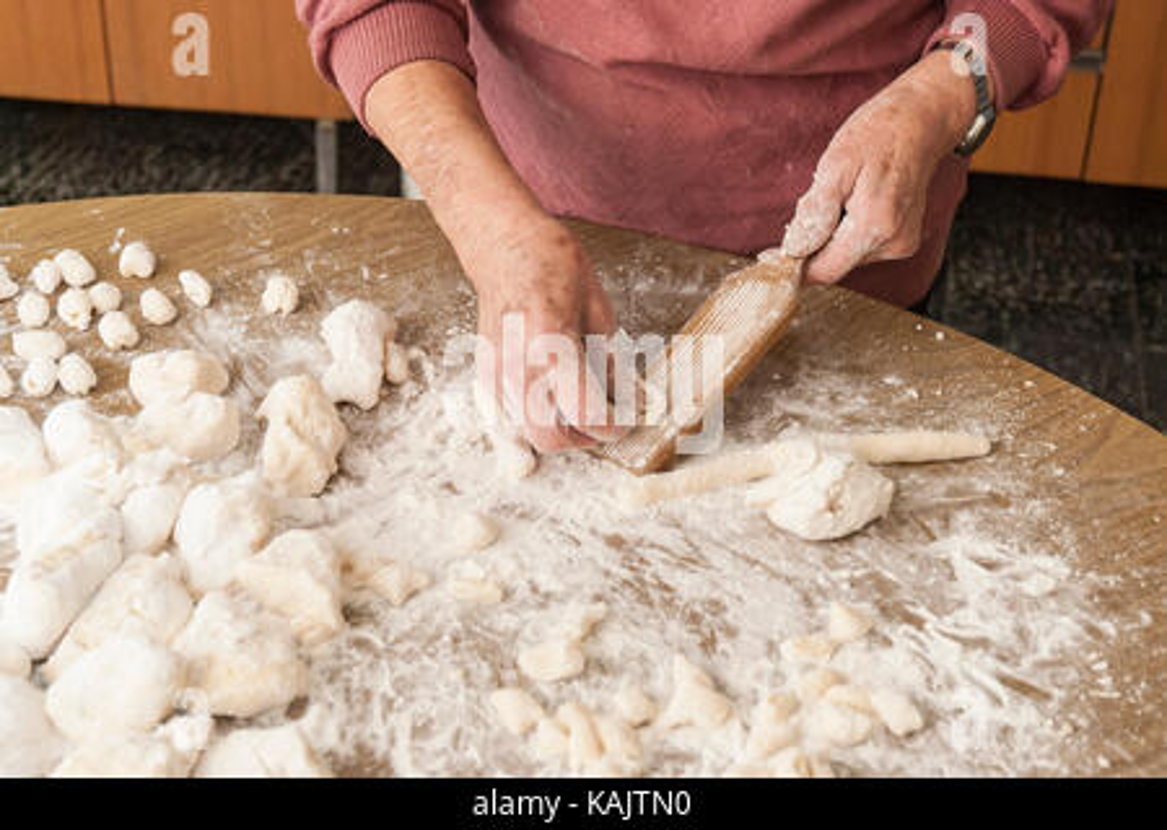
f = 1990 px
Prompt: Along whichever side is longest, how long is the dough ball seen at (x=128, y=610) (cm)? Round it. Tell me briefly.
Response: Estimated 9 centimetres.

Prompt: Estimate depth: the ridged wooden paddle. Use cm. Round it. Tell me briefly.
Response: The ridged wooden paddle sits about 118 centimetres away.

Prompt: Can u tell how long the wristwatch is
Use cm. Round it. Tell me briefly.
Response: Roughly 7 centimetres at its longest.

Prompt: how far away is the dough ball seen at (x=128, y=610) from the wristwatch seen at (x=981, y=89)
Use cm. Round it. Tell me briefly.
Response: My estimate is 62 centimetres.

